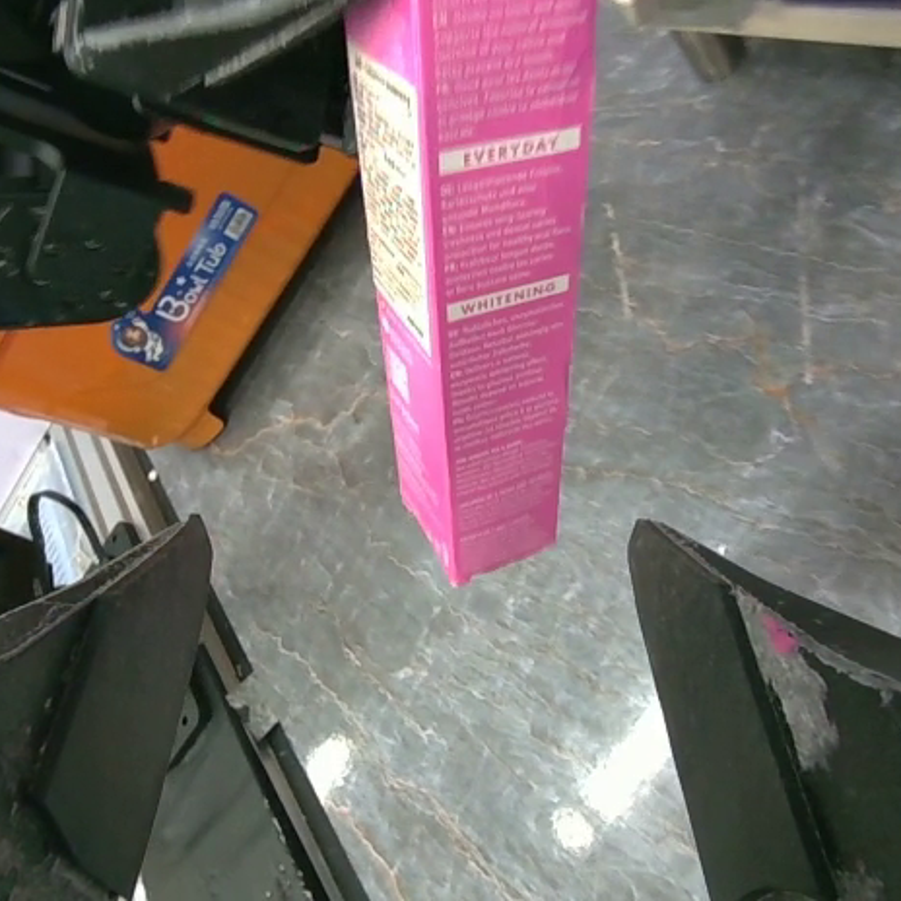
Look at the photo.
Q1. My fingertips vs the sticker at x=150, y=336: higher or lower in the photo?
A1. Lower

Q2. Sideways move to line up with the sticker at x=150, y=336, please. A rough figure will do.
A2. 169 mm to the left

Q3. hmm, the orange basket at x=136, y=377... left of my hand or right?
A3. Left

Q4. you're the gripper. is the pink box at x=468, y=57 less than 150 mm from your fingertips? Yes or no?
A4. Yes

